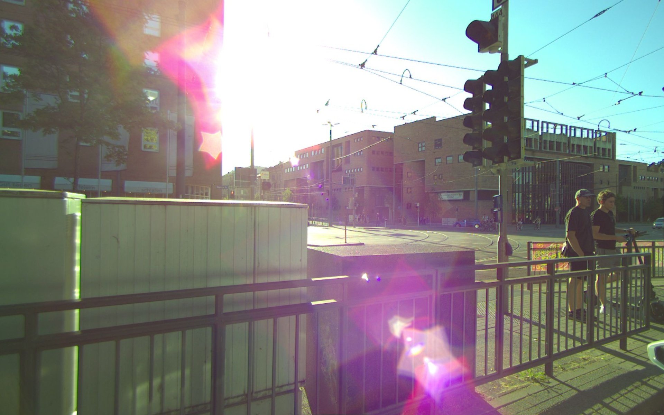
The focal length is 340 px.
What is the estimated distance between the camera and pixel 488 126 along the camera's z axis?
16.8ft

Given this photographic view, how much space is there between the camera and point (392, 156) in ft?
254

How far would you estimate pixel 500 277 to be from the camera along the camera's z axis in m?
8.59

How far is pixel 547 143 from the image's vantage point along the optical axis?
7421 cm

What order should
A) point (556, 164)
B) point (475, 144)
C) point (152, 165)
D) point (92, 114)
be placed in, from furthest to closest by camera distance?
1. point (556, 164)
2. point (152, 165)
3. point (92, 114)
4. point (475, 144)

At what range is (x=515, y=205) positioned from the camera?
6532 centimetres

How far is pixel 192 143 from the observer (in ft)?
87.4

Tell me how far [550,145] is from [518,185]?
12.8 meters

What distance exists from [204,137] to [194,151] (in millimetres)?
1361

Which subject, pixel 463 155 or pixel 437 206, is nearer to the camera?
pixel 463 155

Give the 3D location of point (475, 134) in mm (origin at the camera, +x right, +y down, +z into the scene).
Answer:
(2148, -1102, 5179)

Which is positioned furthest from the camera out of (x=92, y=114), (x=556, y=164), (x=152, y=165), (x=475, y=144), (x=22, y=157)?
(x=556, y=164)

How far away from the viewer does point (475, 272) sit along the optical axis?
9.08 m

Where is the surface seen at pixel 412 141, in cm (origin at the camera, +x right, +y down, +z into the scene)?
(1667, -1422, 7327)

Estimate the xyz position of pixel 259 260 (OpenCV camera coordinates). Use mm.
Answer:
(-2450, 1585, 11098)

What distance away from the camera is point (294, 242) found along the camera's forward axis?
18508 millimetres

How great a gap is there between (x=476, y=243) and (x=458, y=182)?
50351mm

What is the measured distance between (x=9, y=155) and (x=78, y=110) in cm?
1455

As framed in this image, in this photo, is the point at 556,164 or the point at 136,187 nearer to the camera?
the point at 136,187

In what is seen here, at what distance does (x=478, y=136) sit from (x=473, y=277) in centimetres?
466

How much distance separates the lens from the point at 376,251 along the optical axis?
13855 millimetres

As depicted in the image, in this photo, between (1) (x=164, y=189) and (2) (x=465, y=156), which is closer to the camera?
(2) (x=465, y=156)

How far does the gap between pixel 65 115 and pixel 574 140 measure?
8627 cm
